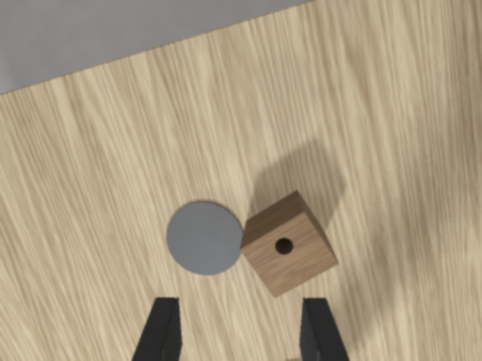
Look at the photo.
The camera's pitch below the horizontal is 76°.
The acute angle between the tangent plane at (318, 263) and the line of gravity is 90°.
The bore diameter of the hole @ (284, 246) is 1.7 centimetres.
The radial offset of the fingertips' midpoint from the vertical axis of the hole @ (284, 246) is 4.6 centimetres.
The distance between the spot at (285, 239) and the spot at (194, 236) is 11.1 centimetres.
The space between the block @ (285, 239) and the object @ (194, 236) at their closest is 0.8 centimetres.
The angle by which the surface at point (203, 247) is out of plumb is 90°.
